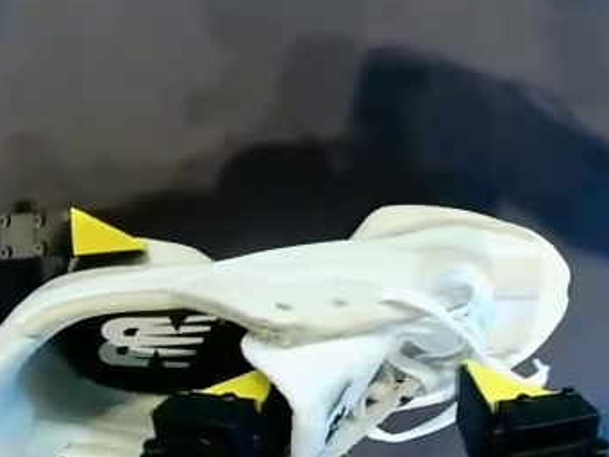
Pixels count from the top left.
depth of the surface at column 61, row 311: 11 cm
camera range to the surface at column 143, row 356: 16 cm
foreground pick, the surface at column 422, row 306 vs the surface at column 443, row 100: the surface at column 422, row 306
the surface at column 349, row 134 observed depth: 20 cm
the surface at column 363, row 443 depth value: 22 cm
